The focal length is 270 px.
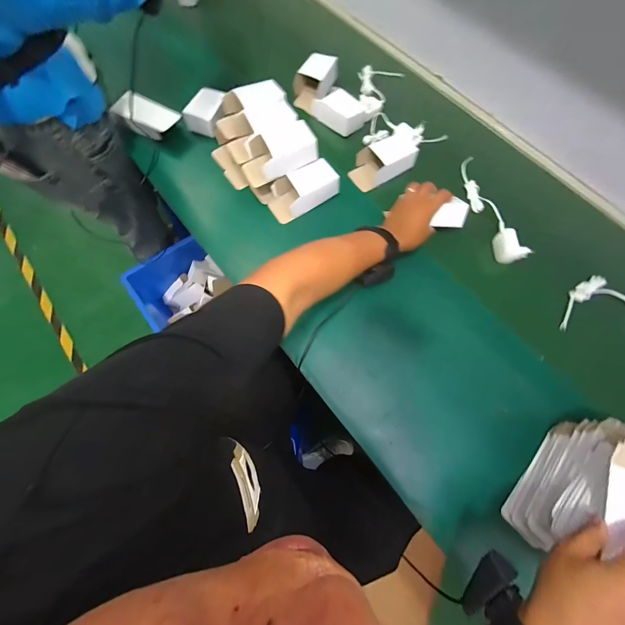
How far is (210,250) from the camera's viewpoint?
0.701 m

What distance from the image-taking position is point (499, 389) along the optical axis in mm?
469

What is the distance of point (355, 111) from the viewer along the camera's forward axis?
62.8cm

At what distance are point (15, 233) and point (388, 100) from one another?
6.289ft

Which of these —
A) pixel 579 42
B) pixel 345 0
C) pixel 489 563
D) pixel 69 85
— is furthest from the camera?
pixel 345 0

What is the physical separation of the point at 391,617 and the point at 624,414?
69.1 centimetres

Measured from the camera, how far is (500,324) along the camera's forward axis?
18.53 inches

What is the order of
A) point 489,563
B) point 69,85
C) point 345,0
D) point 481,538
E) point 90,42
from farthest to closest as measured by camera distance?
point 345,0 → point 90,42 → point 69,85 → point 481,538 → point 489,563

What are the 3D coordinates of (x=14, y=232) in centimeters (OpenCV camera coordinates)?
(-158.0, -42.6, 143.3)

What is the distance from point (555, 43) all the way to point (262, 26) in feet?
4.352

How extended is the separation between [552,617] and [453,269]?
526 mm

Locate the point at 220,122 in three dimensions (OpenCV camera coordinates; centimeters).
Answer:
(-19.7, -40.8, 57.9)

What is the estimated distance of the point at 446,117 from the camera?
0.833 m

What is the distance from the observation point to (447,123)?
840mm

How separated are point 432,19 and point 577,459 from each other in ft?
6.759

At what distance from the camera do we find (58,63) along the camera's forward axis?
0.467 meters

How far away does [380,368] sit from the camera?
0.505 metres

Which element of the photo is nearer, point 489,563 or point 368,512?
point 489,563

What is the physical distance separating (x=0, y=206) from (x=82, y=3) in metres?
1.882

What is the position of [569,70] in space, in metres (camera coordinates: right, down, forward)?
(1.147, -1.082, 1.207)

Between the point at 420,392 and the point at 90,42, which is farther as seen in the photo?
the point at 90,42

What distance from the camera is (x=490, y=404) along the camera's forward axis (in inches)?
18.29

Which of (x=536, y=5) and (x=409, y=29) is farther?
(x=409, y=29)
